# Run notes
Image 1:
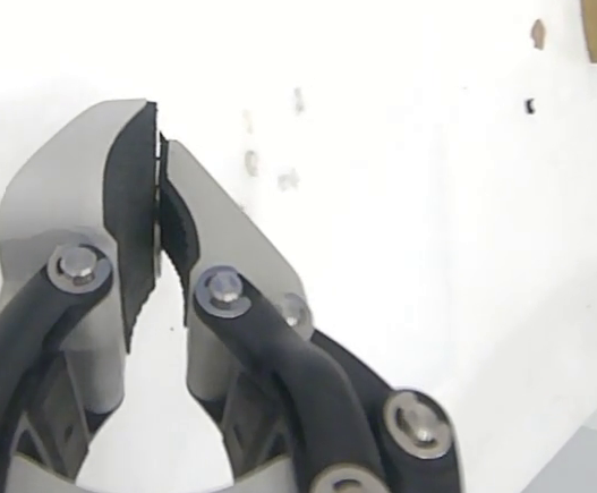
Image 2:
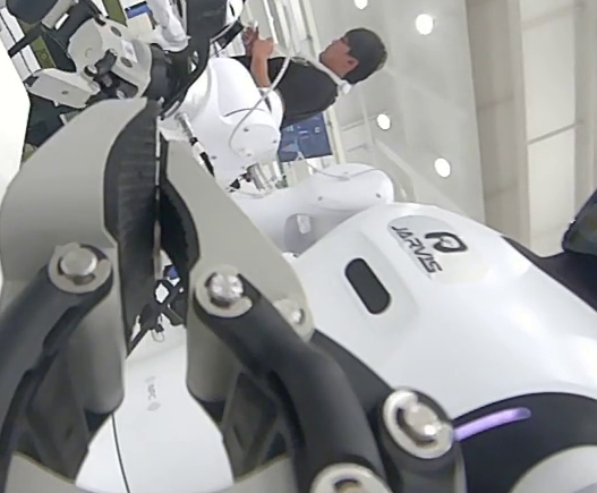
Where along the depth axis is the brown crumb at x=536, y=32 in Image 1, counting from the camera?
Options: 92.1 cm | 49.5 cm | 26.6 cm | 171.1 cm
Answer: 26.6 cm
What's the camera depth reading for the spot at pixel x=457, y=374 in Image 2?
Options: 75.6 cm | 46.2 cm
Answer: 46.2 cm
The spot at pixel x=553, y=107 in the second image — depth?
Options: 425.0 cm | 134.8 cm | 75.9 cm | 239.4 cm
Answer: 425.0 cm
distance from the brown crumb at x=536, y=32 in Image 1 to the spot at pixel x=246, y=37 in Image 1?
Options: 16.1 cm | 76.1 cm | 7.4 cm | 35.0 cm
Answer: 16.1 cm
